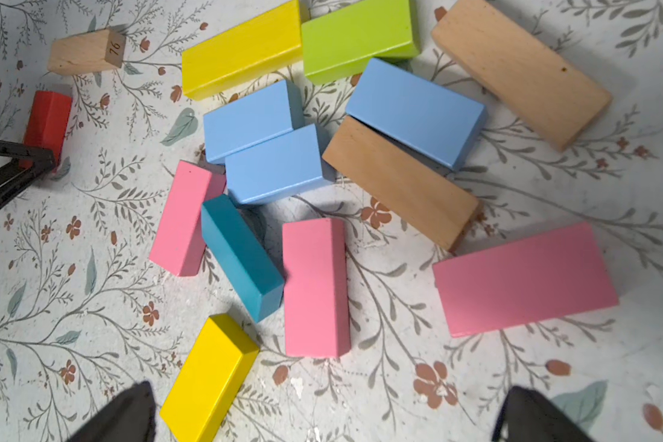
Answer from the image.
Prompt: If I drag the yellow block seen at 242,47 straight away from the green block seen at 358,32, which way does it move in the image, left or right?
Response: left

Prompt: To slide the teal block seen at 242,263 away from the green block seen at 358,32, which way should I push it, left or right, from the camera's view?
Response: left

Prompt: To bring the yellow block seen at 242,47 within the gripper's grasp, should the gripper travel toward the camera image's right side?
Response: no

